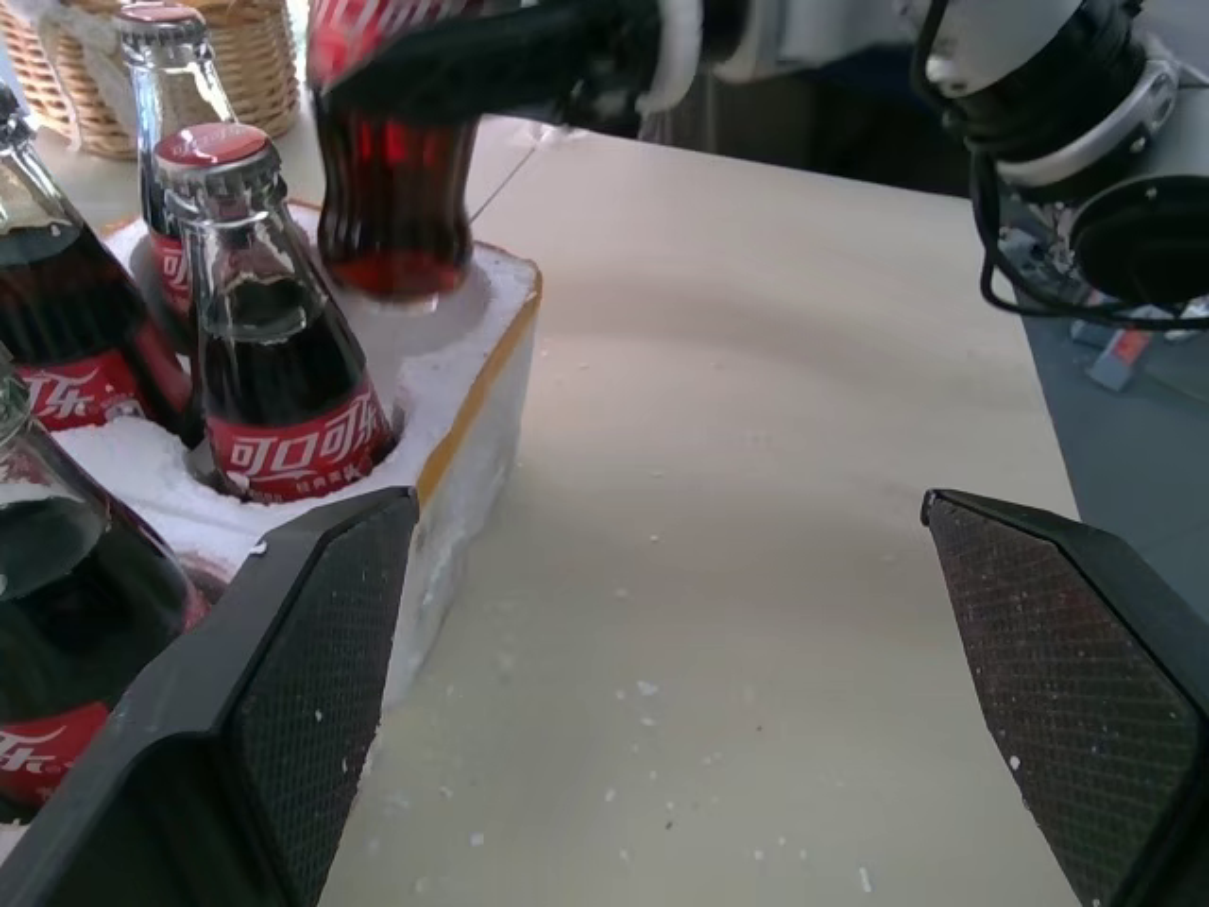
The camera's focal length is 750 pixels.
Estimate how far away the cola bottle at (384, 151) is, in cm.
21.6
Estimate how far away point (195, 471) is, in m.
0.219
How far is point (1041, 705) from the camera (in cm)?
7.6
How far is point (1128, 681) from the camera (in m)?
0.063
